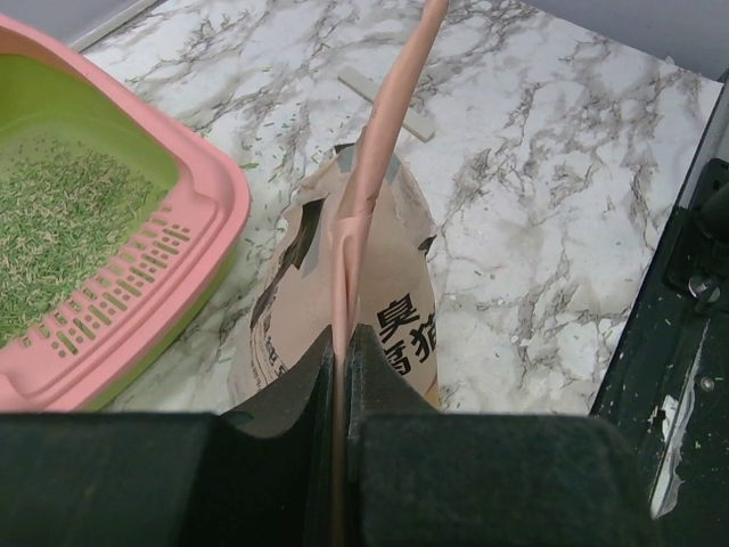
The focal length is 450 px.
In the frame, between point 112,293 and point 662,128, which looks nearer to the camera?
point 112,293

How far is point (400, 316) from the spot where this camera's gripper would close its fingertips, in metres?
0.060

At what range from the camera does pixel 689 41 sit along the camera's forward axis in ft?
2.028

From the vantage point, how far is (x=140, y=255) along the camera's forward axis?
328 mm

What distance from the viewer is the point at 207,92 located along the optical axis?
53.8cm

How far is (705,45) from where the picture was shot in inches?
24.11

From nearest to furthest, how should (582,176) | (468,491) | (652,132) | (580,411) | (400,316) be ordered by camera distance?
(468,491), (400,316), (580,411), (582,176), (652,132)

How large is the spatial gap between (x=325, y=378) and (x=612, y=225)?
47.2 cm

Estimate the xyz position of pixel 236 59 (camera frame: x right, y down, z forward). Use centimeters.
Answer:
(-17.0, -28.1, 56.8)

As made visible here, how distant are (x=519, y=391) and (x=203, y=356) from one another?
0.278 meters

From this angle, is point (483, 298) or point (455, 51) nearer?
point (483, 298)

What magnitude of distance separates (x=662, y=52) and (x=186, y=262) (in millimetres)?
717

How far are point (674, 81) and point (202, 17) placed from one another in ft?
2.115

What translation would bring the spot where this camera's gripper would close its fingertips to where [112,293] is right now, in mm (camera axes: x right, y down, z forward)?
(-174, -9, 164)

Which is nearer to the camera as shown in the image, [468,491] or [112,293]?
[468,491]

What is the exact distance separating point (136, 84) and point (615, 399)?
24.59 inches

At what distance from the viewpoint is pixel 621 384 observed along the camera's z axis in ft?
1.299

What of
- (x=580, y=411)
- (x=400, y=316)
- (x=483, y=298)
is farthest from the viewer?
(x=483, y=298)

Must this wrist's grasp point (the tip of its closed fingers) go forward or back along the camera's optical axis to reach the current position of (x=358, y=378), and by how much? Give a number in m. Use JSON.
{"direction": "back", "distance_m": 0.053}

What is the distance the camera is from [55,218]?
42.7 centimetres

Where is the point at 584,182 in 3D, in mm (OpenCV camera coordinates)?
(244, -109, 502)

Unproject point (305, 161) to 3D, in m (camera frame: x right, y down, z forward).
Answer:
(-0.070, -0.131, 0.494)

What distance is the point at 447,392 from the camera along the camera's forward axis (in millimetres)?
385

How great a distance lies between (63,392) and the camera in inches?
11.16

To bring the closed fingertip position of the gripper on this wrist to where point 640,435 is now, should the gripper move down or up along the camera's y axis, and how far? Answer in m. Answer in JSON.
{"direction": "down", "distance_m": 0.114}

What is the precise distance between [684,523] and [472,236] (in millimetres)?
296

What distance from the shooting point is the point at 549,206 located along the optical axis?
0.483 m
